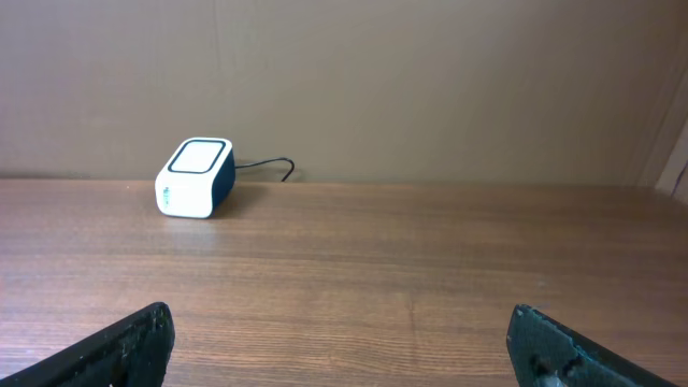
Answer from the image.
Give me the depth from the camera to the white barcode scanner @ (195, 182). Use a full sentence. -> The distance between the lens and the white barcode scanner @ (195, 182) is 49.9 centimeters.
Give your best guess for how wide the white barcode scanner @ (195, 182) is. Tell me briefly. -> The width of the white barcode scanner @ (195, 182) is 11.3 centimeters.
